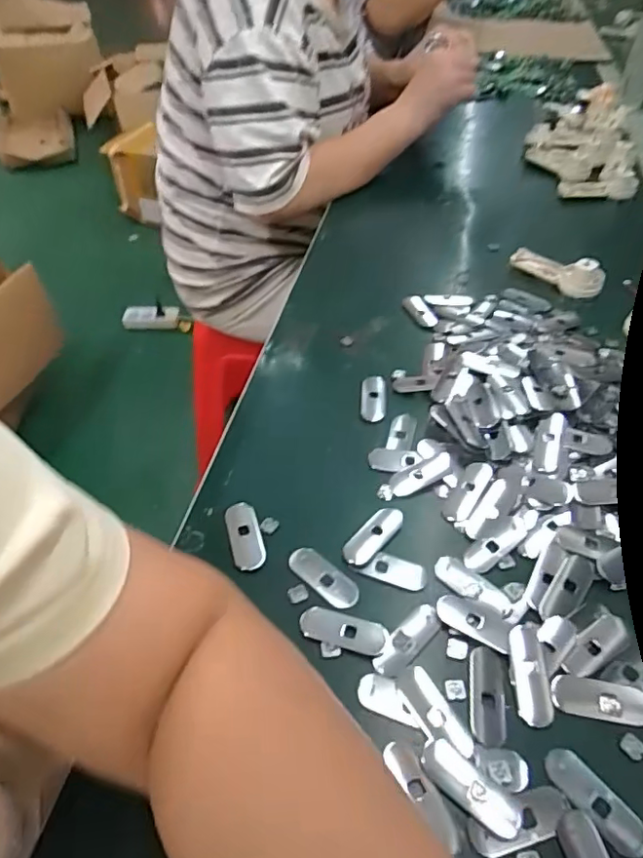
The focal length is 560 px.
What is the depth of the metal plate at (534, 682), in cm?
30.7
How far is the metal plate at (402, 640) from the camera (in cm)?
32.1
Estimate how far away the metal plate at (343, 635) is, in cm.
32.6
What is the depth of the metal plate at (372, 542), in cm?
37.2
